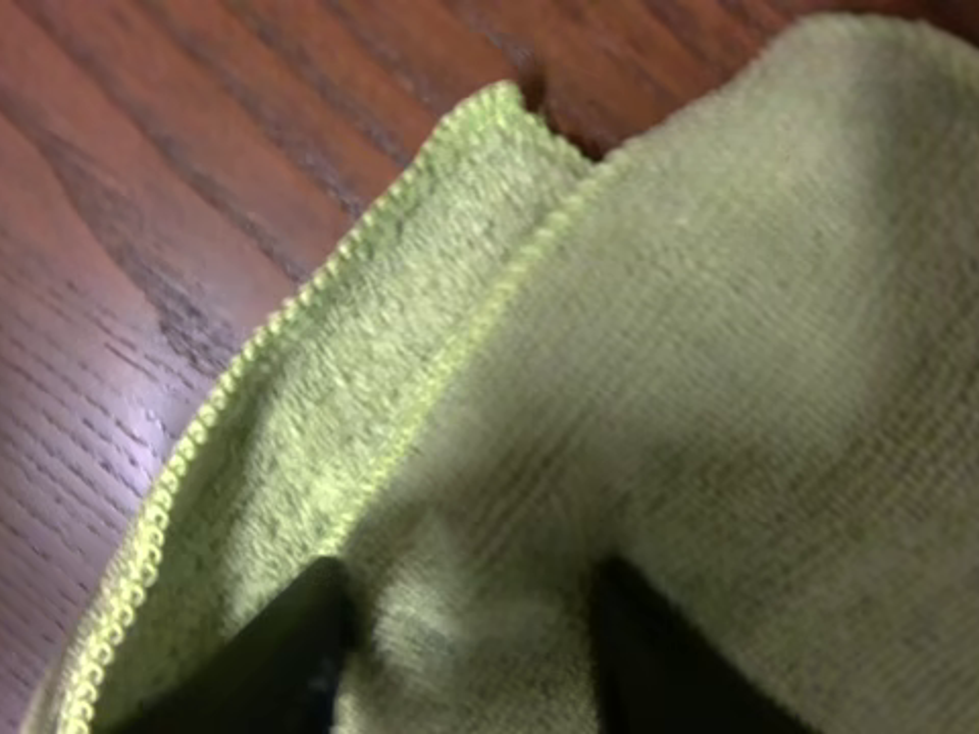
How far ahead of the fingertips is the green cloth located at (725, 355), measured along the gripper's pointing direction (mm)? Roughly is fine. Digits only. 8
do i go right to grab the green cloth located at (725, 355)? Return a boolean. true
To point my fingers straight at the green cloth located at (725, 355), up or down in my image? up
